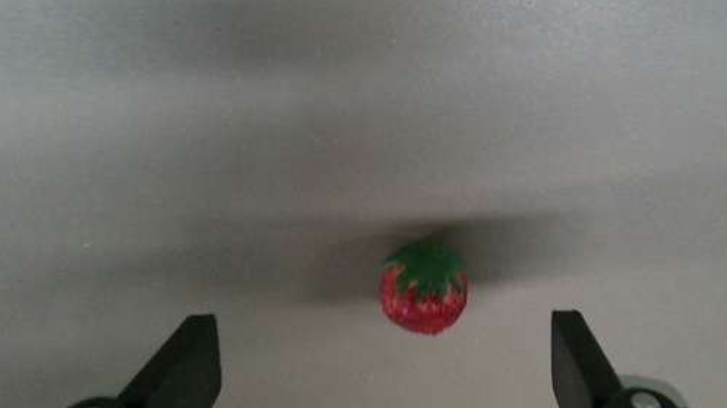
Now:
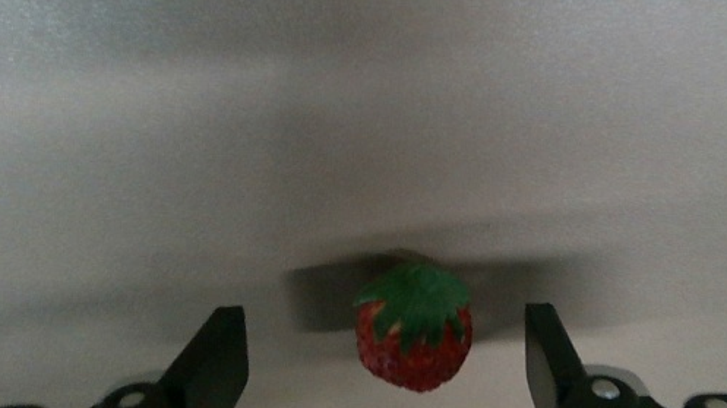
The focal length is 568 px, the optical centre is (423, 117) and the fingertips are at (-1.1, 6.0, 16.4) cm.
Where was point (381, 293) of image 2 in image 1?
[401, 259]
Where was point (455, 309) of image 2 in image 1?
[457, 272]
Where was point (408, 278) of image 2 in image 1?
[422, 250]
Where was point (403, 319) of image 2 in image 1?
[418, 278]
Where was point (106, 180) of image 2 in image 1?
[143, 172]
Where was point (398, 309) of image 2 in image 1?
[414, 271]
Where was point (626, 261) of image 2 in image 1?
[602, 221]
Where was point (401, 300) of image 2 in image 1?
[416, 265]
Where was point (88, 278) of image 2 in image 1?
[134, 249]
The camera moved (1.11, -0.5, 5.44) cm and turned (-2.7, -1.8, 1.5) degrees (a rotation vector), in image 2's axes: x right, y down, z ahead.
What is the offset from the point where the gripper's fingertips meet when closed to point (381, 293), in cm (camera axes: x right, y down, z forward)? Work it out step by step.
Same point in image 1: (401, 259)
Lens distortion: small
Corrected for the turn = (401, 259) rotated by (2.7, 1.8, -1.5) degrees = (422, 231)
Parallax in y = 231 - 293 = -62 px
Pixels from centre = 231 - 117 = 114 px
Depth = (focal length × move down - pixels from centre × move ahead) / parallax = (568 × (-0.5) - 114 × 5.44) / (-62) = (-284 - 620.16) / (-62) = -904.16 / (-62) = 14.6 cm
Right of the camera = (x - centre x) × depth / focal length = (381 - 423) × 14.6 / 568 = -1.1 cm
Down from the camera = (y - centre y) × depth / focal length = (293 - 117) × 14.6 / 568 = 4.5 cm
Offset = (right, down, depth) - fingertips = (-1.1, 4.5, 14.6) - (-1.1, 6.0, 16.4) = (0.0, -1.5, -1.8) cm
Would closing now pinch that exact spot? maybe
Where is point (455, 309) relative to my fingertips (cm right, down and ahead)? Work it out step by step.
Same point in image 1: (457, 272)
Lens distortion: small
Corrected for the turn = (457, 272) rotated by (2.7, 1.8, -1.5) degrees = (478, 243)
Parallax in y = 243 - 309 = -66 px
Pixels from centre = 243 - 117 = 126 px
Depth = (focal length × move down - pixels from centre × move ahead) / parallax = (568 × (-0.5) - 126 × 5.44) / (-66) = (-284 - 685.44) / (-66) = -969.44 / (-66) = 14.7 cm
Right of the camera = (x - centre x) × depth / focal length = (455 - 423) × 14.7 / 568 = 0.8 cm
Down from the camera = (y - centre y) × depth / focal length = (309 - 117) × 14.7 / 568 = 5.0 cm
Offset = (right, down, depth) - fingertips = (0.8, 5.0, 14.7) - (-1.1, 6.0, 16.4) = (1.9, -1.0, -1.7) cm
Would closing now pinch that exact spot? maybe
